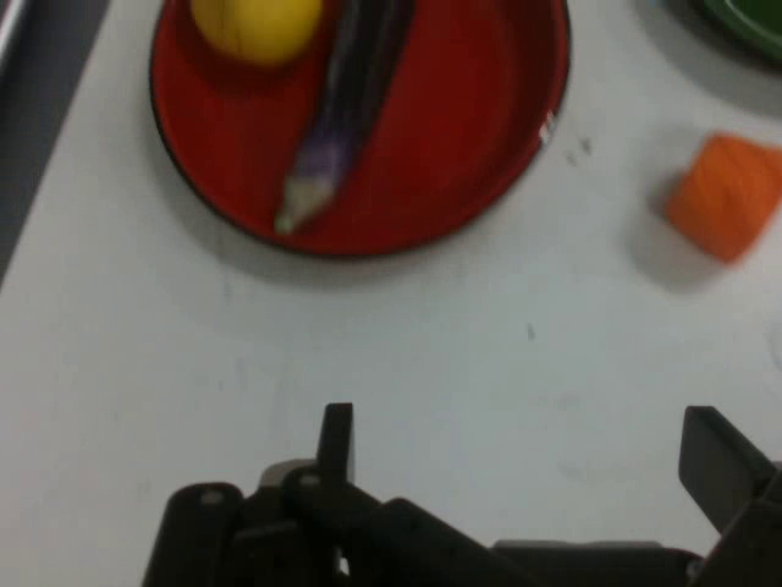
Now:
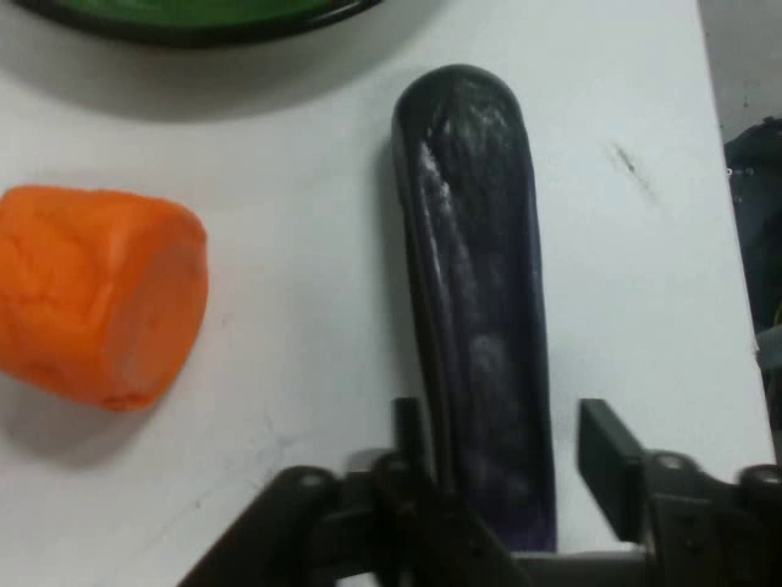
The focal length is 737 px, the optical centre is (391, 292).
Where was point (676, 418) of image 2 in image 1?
out of view
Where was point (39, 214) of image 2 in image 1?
[741, 140]
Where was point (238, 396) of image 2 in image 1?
[760, 271]
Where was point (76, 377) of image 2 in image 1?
[740, 224]
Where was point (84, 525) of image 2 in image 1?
[659, 311]
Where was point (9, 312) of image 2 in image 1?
[722, 183]
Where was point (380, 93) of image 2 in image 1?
out of view
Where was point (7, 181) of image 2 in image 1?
[652, 118]
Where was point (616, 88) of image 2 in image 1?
out of view
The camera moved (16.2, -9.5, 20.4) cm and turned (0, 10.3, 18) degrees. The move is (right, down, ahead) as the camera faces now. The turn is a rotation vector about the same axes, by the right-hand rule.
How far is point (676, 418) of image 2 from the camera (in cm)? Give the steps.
In image 1: out of view, so can't triangulate
Depth by eye ≈ 23.5 cm
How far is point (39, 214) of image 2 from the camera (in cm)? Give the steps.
In image 1: (741, 140)
Lens distortion: small
Without the rotation = (741, 140) rotated by (0, -10.3, -18) degrees = (533, 74)
Parallax in x = 533 - 39 = 494 px
Pixels from centre = 533 - 391 = 142 px
Depth = (focal length · move right - pixels from centre · move ahead) / parallax = (737 · 16.2 - 142 · 20.4) / 494 = (11939.4 - 2896.8) / 494 = 9042.6 / 494 = 18.3 cm
